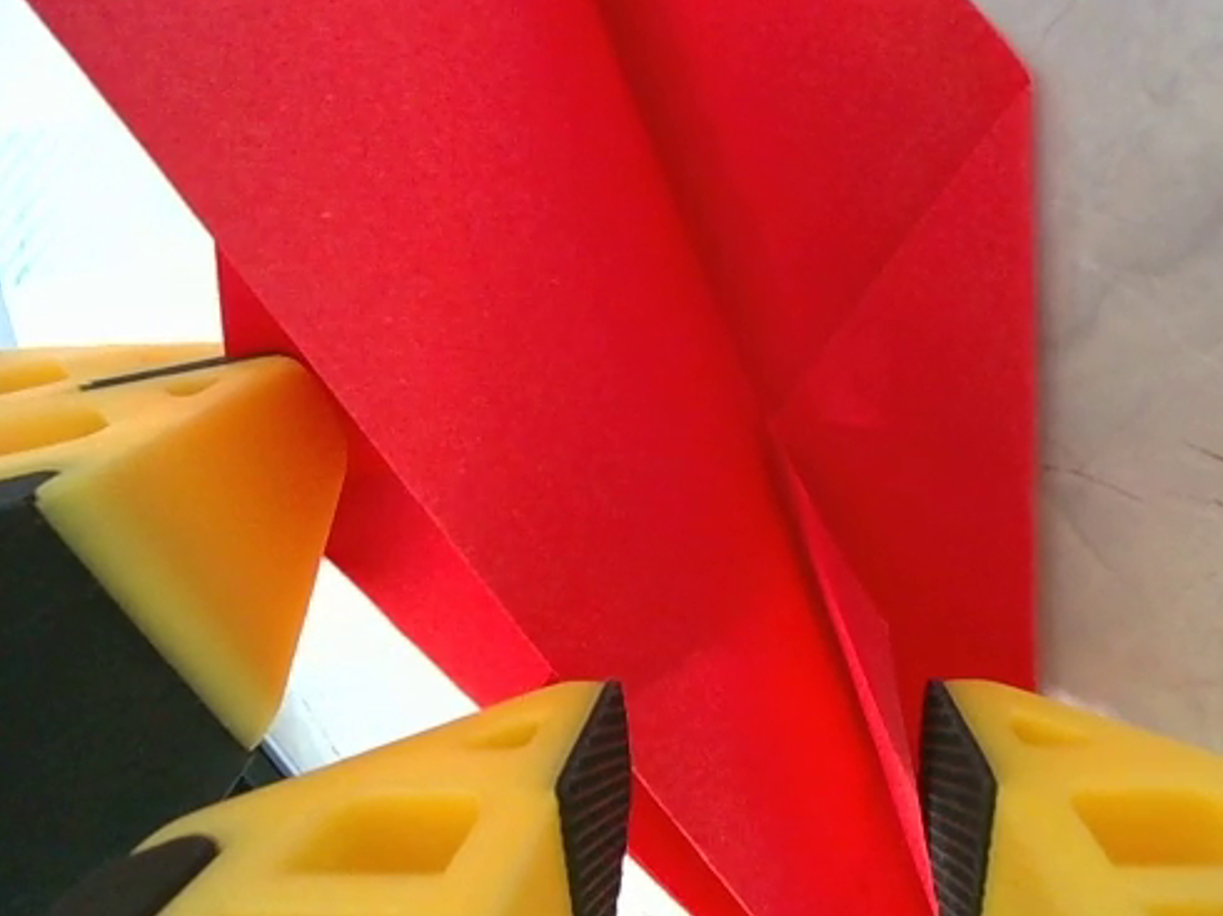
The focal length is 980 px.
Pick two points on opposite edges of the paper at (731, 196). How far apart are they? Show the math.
True size ≈ 6.8 cm
Edge pixels: (352, 416), (1000, 41)
Size in pixels = sqrt((1000 - 352)^2 + (416 - 41)^2) = 749 px
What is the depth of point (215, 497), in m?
0.097
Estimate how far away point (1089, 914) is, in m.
0.054
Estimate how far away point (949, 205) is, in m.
0.091
